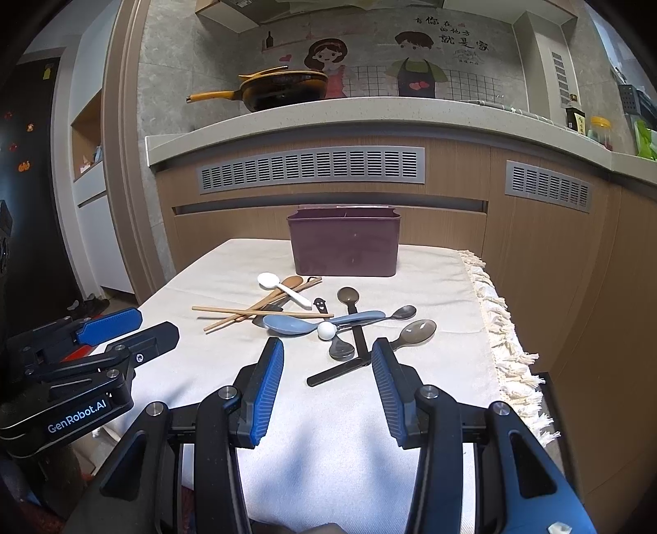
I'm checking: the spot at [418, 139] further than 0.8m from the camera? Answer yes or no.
no
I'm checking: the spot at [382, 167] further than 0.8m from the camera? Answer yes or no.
no
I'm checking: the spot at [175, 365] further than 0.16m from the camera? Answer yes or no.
yes
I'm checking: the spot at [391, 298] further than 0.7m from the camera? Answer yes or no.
no
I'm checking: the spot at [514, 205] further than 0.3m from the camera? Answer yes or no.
yes
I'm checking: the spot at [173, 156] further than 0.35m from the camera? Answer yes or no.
yes
